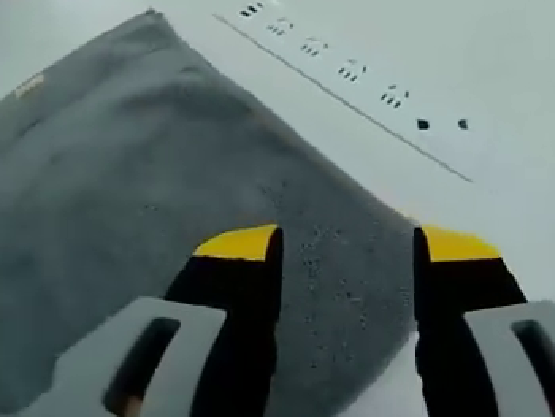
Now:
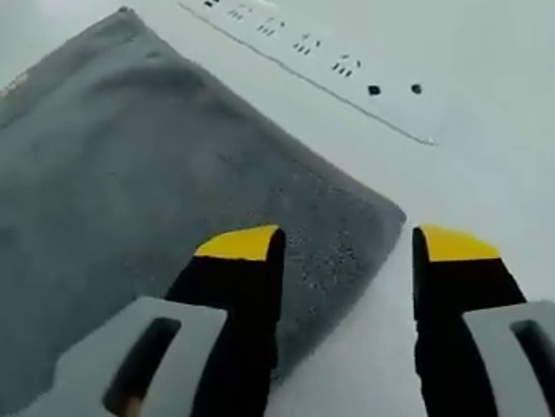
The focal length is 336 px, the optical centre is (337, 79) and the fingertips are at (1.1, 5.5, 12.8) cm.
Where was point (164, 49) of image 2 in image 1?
[198, 63]
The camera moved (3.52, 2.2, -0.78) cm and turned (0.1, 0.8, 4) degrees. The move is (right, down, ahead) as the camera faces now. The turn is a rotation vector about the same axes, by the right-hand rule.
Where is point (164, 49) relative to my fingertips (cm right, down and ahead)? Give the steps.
Same point in image 1: (198, 63)
Lens distortion: too large to triangulate
Estimated depth ≈ 27.6 cm
Right of the camera ≈ -15.7 cm
Down from the camera ≈ -2.7 cm
From the fingertips = (right, down, depth) - fingertips = (-15.7, -2.7, 27.6) - (1.1, 5.5, 12.8) = (-16.8, -8.2, 14.8) cm
Between the fingers? no
